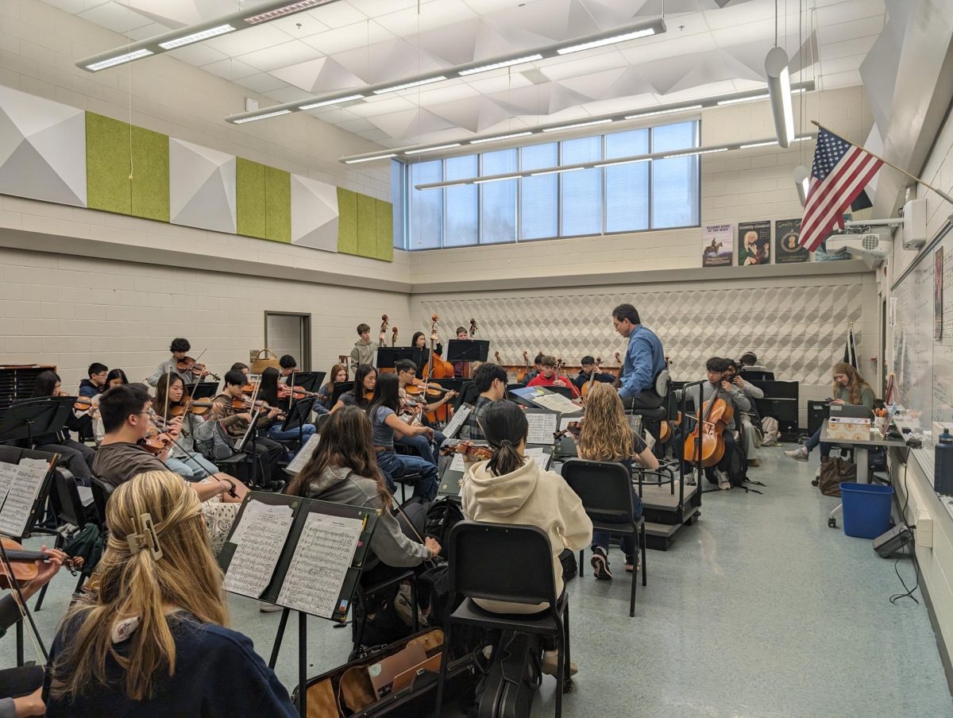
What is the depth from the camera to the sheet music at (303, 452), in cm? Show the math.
Edge pixels: (319, 435), (289, 474)
Actual size parallel to the image plane ≈ 30.3 cm
Apparent size = sqrt((319 - 289)^2 + (474 - 435)^2) = 49 px
Focal length ≈ 630 px
Depth = focal length * actual size / apparent size = 630 * 30.3 / 49 = 389.6 cm
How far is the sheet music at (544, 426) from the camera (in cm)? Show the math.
Edge pixels: (542, 412), (542, 445)
Actual size parallel to the image plane ≈ 21.5 cm
Apparent size = 445 - 412 = 33 px
Depth = focal length * actual size / apparent size = 630 * 21.5 / 33 = 410.5 cm
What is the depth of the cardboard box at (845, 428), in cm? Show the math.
Edge pixels: (826, 428), (871, 430)
Actual size parallel to the image plane ≈ 32.7 cm
Apparent size = sqrt((871 - 826)^2 + (430 - 428)^2) = 45 px
Depth = focal length * actual size / apparent size = 630 * 32.7 / 45 = 457.8 cm
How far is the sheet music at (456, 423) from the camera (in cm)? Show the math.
Edge pixels: (469, 404), (446, 437)
Actual size parallel to the image plane ≈ 29.1 cm
Apparent size = sqrt((469 - 446)^2 + (437 - 404)^2) = 40 px
Depth = focal length * actual size / apparent size = 630 * 29.1 / 40 = 458.3 cm
